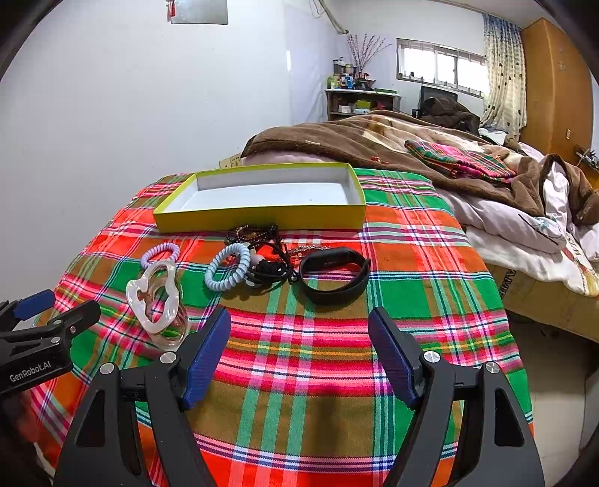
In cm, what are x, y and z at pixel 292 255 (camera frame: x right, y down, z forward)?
(-0.6, 0.4, 23.4)

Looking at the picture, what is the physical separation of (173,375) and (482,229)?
61.3 cm

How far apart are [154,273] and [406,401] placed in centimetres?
22.1

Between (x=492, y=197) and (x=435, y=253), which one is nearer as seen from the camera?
(x=435, y=253)

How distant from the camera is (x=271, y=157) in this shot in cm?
57.3

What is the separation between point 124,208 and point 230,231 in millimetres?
310

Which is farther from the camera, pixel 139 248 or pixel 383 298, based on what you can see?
pixel 139 248

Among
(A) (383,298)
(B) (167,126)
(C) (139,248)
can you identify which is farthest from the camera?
(B) (167,126)

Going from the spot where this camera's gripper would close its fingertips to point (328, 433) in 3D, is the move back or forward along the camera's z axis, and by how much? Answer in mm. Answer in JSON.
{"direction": "back", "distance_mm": 22}

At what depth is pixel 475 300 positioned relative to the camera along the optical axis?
0.554 ft

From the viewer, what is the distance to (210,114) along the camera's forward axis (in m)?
1.03

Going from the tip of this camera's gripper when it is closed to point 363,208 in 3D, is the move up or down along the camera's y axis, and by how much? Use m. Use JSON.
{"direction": "up", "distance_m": 0.084}

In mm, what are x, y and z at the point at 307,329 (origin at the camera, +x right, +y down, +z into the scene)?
(7, 60, 170)

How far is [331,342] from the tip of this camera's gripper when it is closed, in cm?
4.9

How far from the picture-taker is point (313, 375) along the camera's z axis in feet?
0.46

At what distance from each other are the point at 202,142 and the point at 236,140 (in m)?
0.26

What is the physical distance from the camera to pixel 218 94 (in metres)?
1.01

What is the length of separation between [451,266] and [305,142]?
0.48 m

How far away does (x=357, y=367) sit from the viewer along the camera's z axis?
5.58 inches

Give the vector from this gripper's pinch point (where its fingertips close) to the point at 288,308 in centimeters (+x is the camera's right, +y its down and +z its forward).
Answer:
(-0.9, 1.0, 5.8)

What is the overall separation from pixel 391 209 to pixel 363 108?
7.537 ft

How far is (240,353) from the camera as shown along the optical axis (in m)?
0.15

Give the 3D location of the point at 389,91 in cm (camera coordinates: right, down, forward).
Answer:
(100.1, -174.3, 192.1)

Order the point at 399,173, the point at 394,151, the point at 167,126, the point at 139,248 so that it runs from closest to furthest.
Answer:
the point at 139,248 → the point at 399,173 → the point at 394,151 → the point at 167,126

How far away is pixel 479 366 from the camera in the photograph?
12.1 cm

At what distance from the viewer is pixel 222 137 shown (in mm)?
1169

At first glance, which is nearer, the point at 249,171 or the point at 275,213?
the point at 275,213
